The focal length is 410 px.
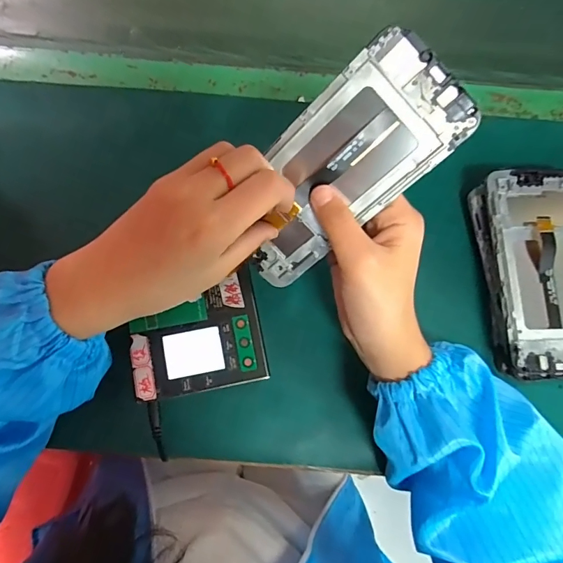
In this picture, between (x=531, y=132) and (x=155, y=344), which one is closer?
(x=155, y=344)

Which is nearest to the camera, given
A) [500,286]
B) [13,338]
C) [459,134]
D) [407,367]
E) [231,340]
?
[13,338]

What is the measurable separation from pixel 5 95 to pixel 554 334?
1.648ft

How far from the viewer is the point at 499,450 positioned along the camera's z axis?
24.8 centimetres

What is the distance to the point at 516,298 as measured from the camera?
330mm

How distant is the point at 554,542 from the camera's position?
0.260 metres

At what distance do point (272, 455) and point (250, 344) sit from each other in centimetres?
9.0

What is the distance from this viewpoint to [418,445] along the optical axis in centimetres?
25.5

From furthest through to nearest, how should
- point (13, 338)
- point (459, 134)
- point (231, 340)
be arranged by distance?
1. point (231, 340)
2. point (459, 134)
3. point (13, 338)

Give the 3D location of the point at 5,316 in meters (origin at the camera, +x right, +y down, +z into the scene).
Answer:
(-0.151, 0.019, 0.212)

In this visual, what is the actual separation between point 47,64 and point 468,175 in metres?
0.396

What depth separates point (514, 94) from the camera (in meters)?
0.399

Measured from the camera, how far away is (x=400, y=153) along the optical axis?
245mm

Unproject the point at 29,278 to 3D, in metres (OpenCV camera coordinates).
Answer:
(-0.144, -0.002, 0.222)

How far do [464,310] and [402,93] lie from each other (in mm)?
199

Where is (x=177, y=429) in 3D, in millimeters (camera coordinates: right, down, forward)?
(-79, 110, 303)

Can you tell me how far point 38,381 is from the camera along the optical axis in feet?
0.722

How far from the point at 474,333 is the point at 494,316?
0.020 metres

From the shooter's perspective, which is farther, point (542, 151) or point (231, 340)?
point (542, 151)

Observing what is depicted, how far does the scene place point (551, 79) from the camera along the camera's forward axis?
409 millimetres

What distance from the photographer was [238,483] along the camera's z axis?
1.560 ft

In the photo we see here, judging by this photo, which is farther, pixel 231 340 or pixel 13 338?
pixel 231 340

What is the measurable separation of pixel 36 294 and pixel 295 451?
214 mm
